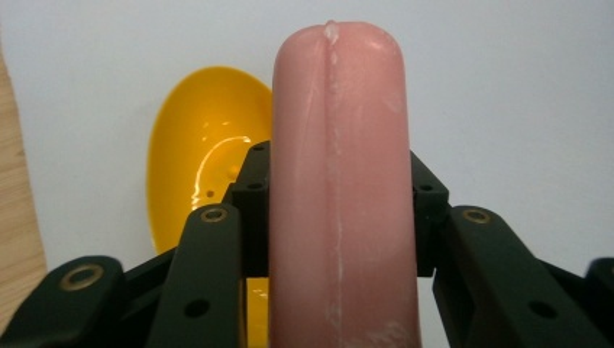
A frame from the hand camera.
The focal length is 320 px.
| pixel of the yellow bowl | column 196, row 158 |
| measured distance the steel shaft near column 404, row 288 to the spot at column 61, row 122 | Not in this picture |
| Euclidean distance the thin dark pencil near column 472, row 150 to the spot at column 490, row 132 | Not found |
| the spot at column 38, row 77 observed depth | 210mm |
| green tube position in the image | Not in the image |
